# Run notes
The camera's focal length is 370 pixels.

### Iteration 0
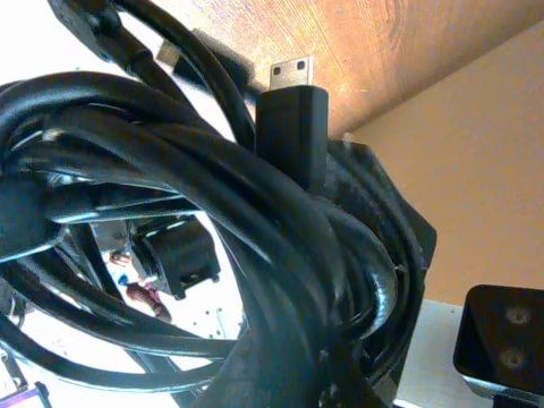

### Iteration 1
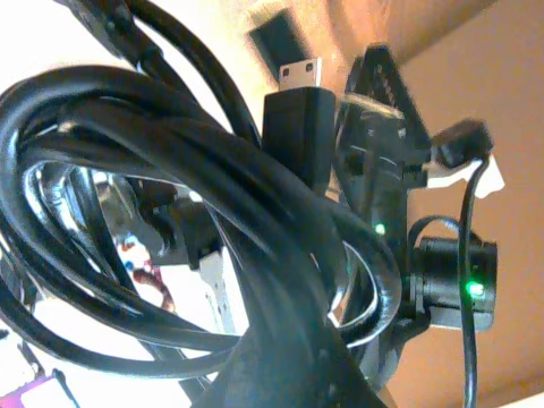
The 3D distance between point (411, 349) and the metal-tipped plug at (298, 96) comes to 0.98 m.
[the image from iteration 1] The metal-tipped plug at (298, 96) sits 0.10 m from the camera.
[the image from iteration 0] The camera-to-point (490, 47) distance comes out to 0.75 m.
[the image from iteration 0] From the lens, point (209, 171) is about 0.08 m away.
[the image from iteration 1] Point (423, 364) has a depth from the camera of 0.91 m.
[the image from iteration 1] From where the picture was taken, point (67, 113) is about 0.08 m away.
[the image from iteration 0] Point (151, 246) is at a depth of 0.41 m.
